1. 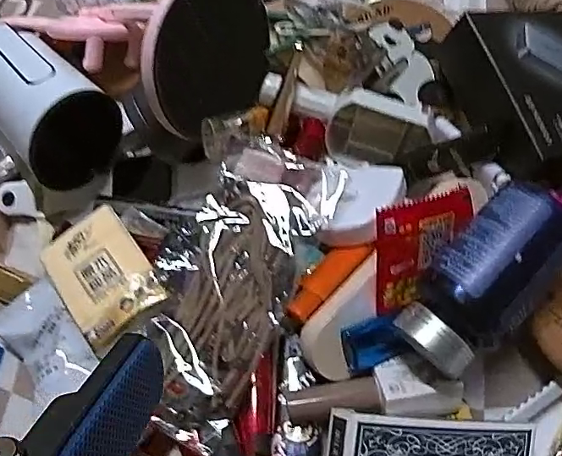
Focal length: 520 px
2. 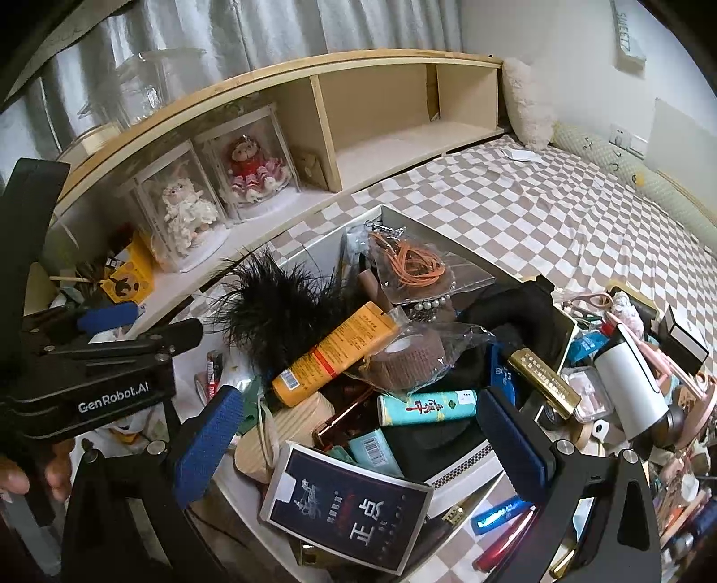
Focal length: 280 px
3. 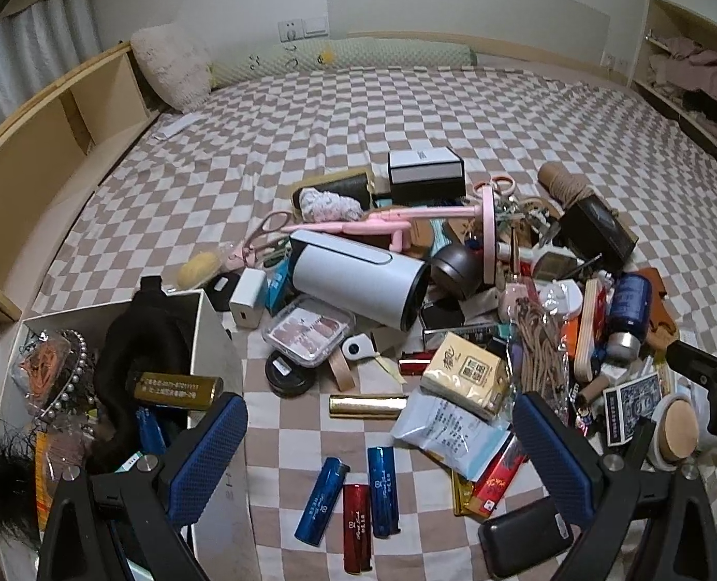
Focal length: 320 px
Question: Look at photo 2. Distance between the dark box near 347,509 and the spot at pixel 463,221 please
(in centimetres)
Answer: around 48.7 cm

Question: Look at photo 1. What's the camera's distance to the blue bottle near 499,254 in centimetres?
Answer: around 20.8 cm

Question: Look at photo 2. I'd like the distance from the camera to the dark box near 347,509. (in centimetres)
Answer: around 12.4 cm

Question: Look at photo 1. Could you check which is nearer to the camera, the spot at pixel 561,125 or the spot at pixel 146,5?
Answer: the spot at pixel 561,125

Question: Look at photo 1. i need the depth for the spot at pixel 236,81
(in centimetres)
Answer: around 29.0 cm

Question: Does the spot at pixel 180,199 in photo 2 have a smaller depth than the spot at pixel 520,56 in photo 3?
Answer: yes

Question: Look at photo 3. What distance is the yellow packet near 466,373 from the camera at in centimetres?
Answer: around 25.1 cm

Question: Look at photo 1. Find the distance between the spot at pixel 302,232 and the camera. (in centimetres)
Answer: around 26.5 cm

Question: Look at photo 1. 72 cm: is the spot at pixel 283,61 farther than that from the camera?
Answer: no

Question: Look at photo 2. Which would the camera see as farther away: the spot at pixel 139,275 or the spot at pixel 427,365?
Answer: the spot at pixel 139,275

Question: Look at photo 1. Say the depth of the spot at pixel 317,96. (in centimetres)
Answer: around 30.1 cm

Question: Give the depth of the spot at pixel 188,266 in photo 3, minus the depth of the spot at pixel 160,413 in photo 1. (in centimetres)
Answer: 9.4 cm

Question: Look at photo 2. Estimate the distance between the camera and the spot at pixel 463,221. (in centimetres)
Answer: around 47.4 cm

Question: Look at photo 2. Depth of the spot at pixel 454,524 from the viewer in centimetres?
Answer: around 12.5 cm

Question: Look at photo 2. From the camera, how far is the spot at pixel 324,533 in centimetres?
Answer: around 11.8 cm

